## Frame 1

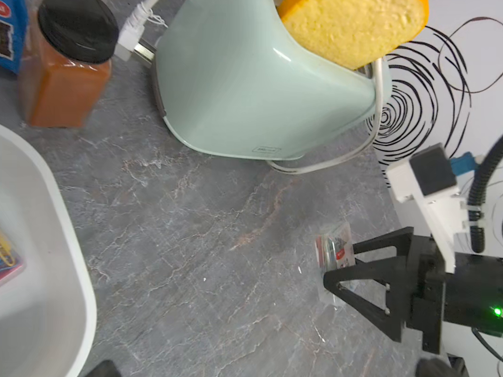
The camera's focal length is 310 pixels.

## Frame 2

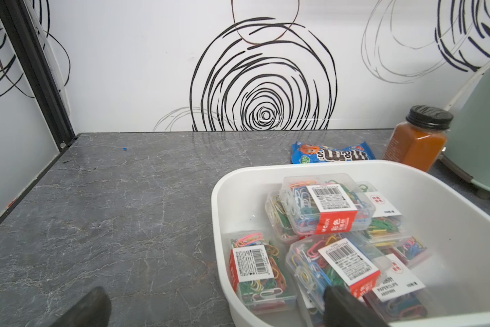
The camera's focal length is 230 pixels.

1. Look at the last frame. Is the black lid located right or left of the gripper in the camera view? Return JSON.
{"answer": "right"}
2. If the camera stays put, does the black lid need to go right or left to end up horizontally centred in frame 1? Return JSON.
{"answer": "right"}
